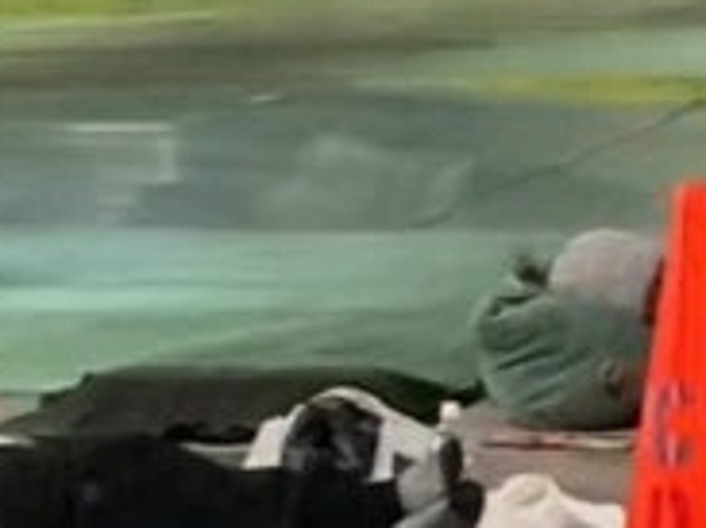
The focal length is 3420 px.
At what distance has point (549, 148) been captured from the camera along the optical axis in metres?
9.10

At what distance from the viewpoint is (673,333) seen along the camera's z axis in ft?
14.6

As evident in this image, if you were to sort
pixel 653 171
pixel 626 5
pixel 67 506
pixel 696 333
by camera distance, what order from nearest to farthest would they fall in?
pixel 696 333
pixel 67 506
pixel 653 171
pixel 626 5

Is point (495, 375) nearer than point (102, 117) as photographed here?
Yes

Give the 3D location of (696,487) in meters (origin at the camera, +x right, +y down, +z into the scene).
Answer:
(0.44, 0.29, 4.38)

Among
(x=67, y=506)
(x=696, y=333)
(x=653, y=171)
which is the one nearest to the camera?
(x=696, y=333)

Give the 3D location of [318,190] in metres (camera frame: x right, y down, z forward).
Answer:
(-0.09, -0.19, 8.68)

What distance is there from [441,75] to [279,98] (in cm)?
46

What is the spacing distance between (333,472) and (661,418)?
4.46 ft

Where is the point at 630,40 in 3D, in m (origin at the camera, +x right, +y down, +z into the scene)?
(0.84, -0.67, 10.31)

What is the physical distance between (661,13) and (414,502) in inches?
194

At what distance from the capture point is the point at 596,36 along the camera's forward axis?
34.7ft

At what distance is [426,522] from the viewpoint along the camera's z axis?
18.2ft

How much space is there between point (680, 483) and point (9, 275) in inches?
156

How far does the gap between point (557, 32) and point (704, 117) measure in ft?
4.01

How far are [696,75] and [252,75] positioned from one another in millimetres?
1284

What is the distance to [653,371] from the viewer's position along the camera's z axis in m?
4.46

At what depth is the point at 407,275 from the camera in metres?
8.01

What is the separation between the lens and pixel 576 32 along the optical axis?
1062 centimetres

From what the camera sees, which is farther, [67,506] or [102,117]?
[102,117]

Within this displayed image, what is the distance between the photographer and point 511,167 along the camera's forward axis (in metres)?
8.88

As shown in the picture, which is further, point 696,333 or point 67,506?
point 67,506

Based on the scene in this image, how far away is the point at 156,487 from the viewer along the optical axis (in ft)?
18.6
